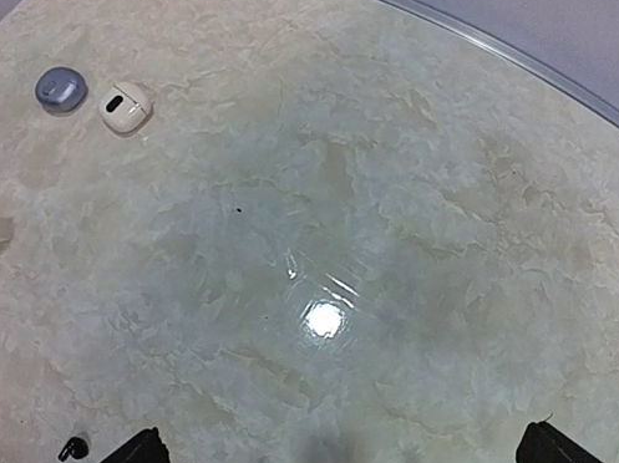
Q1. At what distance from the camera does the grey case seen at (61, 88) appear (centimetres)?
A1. 36.9

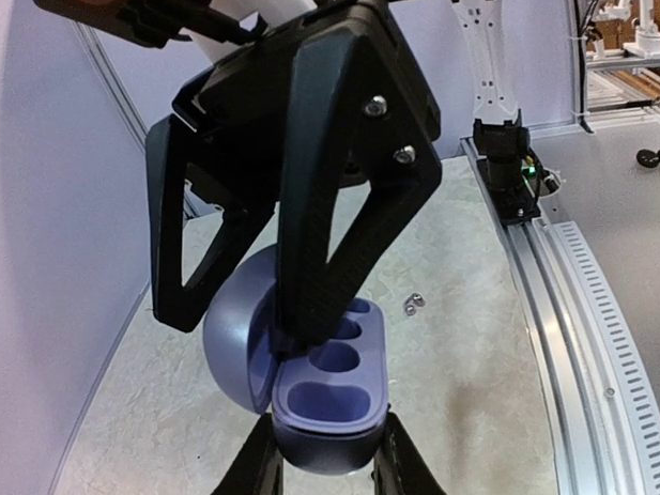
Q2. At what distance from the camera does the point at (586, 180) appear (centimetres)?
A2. 52.8

